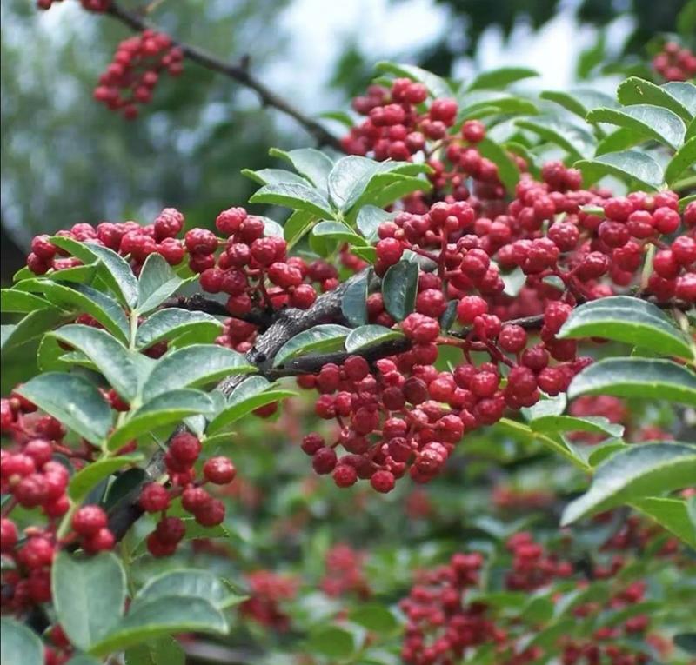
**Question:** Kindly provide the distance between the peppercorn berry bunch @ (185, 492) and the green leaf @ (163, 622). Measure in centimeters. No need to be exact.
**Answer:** 5 centimetres

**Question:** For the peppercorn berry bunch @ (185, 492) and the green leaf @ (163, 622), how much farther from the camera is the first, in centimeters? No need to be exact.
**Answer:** 4 centimetres

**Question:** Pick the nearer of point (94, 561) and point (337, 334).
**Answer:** point (94, 561)

